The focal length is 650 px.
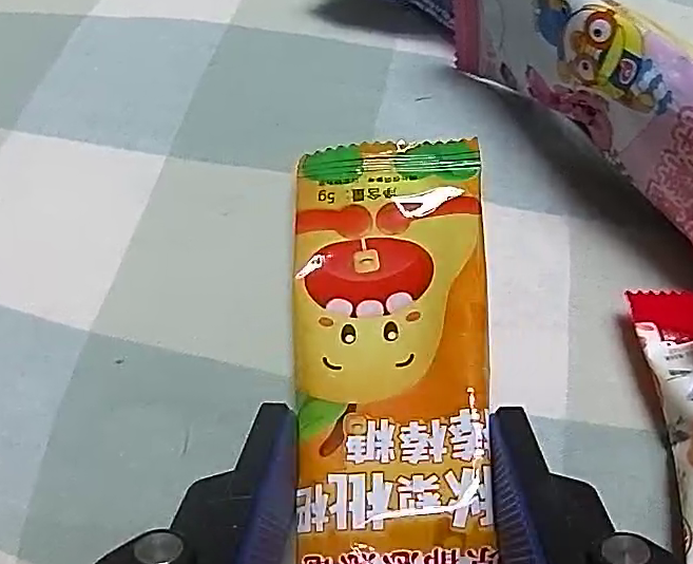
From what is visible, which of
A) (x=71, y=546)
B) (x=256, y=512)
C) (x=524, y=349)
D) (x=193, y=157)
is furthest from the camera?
(x=193, y=157)

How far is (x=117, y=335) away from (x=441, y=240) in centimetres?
7.0

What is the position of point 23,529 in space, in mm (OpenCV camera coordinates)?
(-63, 48, 109)

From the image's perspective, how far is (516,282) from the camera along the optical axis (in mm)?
137

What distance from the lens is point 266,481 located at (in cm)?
9.4

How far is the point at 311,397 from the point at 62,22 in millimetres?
151

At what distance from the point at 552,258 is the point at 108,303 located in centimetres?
9.8

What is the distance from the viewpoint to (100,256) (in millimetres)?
141

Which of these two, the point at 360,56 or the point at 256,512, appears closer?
the point at 256,512

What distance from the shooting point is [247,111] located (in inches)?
6.39

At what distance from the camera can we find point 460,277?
0.13 meters

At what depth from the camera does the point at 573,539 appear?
79mm

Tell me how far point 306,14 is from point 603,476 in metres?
0.15

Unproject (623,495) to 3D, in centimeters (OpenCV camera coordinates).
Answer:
(5.2, 4.1, 11.2)

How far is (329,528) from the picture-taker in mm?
107

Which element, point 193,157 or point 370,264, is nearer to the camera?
point 370,264

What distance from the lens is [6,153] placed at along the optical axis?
158 millimetres

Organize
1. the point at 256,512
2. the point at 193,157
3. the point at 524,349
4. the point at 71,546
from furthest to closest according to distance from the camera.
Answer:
the point at 193,157
the point at 524,349
the point at 71,546
the point at 256,512

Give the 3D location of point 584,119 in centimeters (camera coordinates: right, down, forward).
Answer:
(5.4, -3.7, 13.8)

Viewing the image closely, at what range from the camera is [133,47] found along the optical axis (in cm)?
17.7

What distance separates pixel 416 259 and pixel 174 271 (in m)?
0.05

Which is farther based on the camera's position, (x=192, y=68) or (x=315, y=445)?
(x=192, y=68)

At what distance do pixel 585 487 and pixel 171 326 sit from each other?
8.6cm
